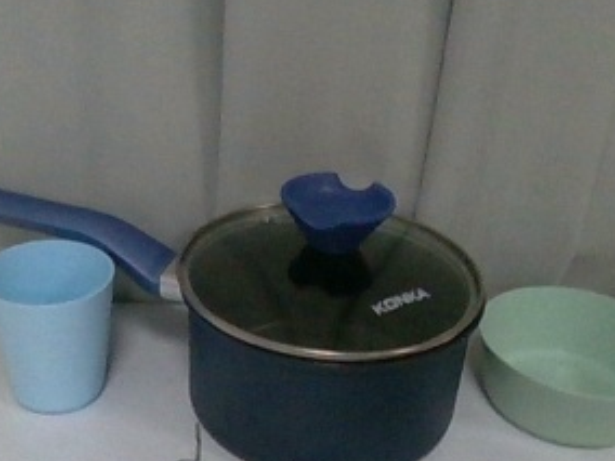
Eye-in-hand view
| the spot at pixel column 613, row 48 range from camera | 52 centimeters |
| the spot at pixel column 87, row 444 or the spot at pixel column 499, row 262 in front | The spot at pixel column 87, row 444 |
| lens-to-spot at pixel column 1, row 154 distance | 53 centimeters |
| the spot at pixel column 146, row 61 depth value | 51 centimeters |
